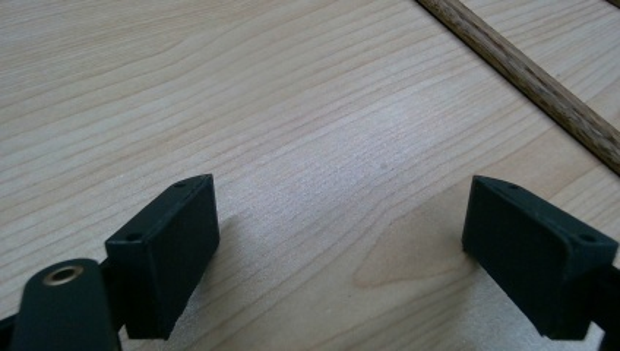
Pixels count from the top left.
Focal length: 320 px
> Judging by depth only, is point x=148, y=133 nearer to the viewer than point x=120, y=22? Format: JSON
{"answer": true}
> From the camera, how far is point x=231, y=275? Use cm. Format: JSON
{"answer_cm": 9.9}
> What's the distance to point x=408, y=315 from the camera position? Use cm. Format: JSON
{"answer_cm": 9.4}
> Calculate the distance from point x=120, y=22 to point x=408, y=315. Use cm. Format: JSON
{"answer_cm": 17.9}
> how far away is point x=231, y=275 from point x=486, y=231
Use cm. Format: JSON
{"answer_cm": 7.4}
